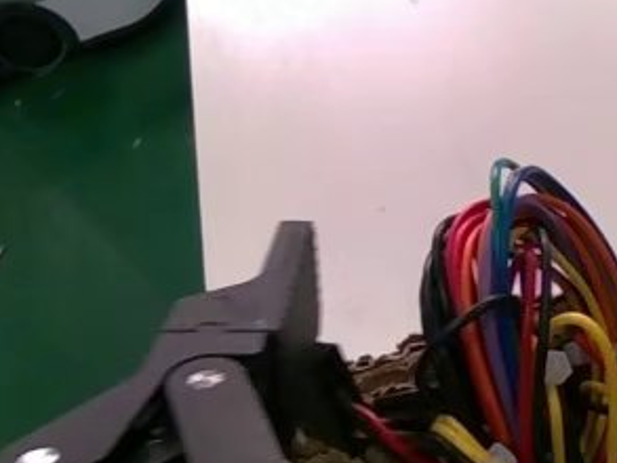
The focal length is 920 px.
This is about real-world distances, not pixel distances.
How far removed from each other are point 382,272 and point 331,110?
154mm

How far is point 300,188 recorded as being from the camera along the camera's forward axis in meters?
0.62

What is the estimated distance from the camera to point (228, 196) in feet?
2.10

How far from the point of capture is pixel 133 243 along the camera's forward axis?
5.547 ft

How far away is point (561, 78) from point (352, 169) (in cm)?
15.1

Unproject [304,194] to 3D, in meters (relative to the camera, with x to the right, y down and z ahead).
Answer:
(-0.001, -0.024, 0.613)

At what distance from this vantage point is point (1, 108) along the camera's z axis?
6.887ft

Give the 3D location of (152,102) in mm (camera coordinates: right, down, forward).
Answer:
(-303, -259, 1897)

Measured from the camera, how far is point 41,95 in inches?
81.31

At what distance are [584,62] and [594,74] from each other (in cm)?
1.5

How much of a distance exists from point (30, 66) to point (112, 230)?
1.594 feet

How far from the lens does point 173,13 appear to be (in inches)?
80.87

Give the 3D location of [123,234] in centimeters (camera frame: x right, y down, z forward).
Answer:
(-32.4, 0.6, 171.1)

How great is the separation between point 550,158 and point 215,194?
0.23 metres

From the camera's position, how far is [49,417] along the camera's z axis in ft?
5.06

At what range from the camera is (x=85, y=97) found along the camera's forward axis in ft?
6.56

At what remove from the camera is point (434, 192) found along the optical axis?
0.57 metres
